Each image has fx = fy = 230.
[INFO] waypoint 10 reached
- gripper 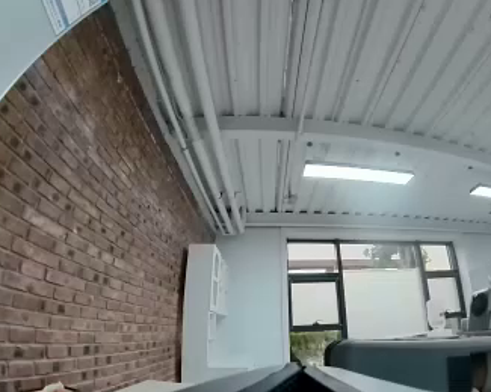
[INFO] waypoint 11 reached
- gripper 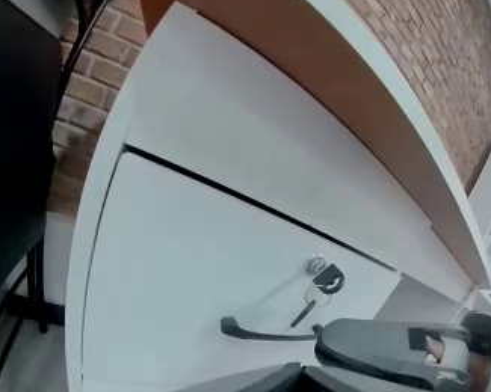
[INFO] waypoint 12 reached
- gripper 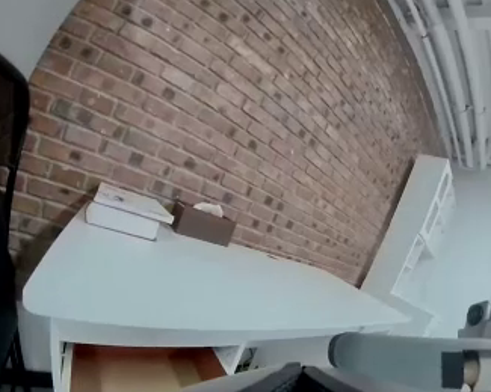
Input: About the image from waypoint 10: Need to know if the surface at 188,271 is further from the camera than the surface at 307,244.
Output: Nope
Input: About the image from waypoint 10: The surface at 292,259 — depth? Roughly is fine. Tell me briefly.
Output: The depth is 12 ft.
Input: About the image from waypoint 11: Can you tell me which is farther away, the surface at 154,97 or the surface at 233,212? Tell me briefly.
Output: The surface at 233,212.
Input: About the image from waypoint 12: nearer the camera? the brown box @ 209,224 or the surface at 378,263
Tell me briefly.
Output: The closer one is the brown box @ 209,224.
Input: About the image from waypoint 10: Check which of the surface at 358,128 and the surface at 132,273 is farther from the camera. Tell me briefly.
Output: The surface at 358,128 sits farther back.
